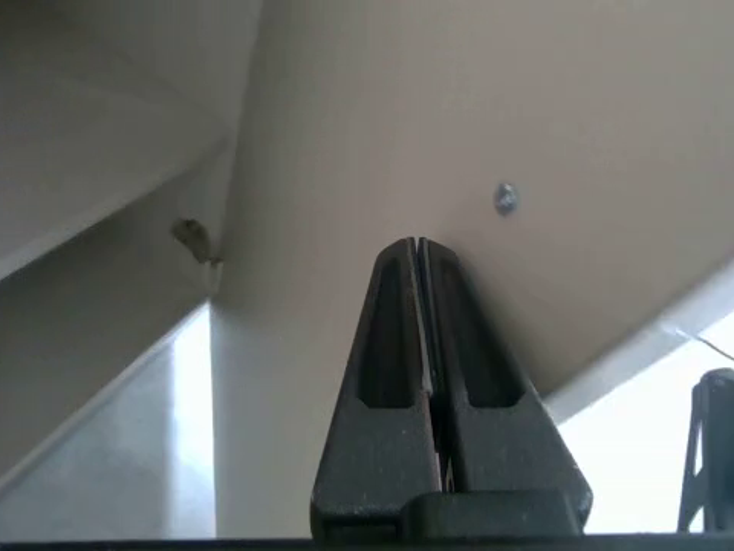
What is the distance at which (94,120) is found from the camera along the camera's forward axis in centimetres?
43.5

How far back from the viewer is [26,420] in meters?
0.511

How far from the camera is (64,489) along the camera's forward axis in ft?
1.994

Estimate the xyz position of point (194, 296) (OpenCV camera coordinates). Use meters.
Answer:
(-0.225, 0.027, 0.657)

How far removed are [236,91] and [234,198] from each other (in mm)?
105

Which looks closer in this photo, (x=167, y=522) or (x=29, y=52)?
(x=29, y=52)

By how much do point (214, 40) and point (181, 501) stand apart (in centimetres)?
56.0

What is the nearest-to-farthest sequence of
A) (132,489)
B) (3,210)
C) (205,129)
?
1. (3,210)
2. (205,129)
3. (132,489)

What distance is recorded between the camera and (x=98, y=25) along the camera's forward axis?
478mm

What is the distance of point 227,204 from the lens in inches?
21.35

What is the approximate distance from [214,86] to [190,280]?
28.6 cm

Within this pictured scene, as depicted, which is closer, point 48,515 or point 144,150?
point 144,150

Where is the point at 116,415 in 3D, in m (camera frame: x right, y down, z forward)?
(-0.341, 0.191, 0.682)

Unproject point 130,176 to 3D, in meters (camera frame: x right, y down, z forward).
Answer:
(-0.196, -0.082, 0.417)

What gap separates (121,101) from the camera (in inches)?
18.04

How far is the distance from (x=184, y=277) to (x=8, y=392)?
0.746 ft

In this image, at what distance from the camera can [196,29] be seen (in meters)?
0.432

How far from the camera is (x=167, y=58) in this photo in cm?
46.7

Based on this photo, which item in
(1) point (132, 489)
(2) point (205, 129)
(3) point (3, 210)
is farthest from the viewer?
(1) point (132, 489)

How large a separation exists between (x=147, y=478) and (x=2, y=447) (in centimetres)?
20.5

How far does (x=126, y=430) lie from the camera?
2.214 ft

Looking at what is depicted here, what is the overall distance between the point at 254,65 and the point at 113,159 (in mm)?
142

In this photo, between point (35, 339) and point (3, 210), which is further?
point (35, 339)
